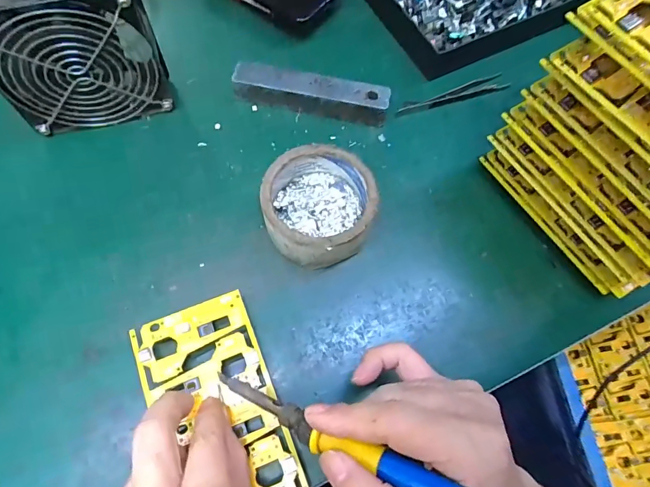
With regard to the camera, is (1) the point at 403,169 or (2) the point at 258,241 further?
(1) the point at 403,169

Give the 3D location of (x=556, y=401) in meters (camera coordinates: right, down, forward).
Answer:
(0.312, 0.213, 0.590)

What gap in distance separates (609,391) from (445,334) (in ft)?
1.56

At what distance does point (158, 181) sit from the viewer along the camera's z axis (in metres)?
0.36

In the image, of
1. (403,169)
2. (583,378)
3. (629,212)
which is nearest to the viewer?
(629,212)

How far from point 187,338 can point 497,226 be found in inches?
10.27

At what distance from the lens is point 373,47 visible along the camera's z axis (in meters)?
0.43

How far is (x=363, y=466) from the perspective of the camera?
0.705 feet

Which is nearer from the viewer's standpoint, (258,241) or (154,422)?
(154,422)

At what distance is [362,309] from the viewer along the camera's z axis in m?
0.33

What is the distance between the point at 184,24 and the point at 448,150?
0.961 ft

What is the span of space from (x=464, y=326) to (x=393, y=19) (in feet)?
0.99

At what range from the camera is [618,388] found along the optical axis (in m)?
0.64

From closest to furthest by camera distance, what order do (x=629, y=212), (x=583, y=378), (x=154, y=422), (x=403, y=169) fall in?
(x=154, y=422)
(x=629, y=212)
(x=403, y=169)
(x=583, y=378)

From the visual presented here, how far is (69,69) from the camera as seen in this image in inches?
12.45

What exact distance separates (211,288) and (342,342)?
0.11 meters

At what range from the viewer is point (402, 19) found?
1.345 ft

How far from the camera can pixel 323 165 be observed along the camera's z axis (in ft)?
1.16

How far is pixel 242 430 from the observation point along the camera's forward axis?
278 millimetres

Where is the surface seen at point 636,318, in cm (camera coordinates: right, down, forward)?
(48.6, 11.8, 68.4)

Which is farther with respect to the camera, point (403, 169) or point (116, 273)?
point (403, 169)

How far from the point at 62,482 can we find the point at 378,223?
0.28 m

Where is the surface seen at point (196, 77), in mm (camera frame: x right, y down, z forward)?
(-122, -156, 400)
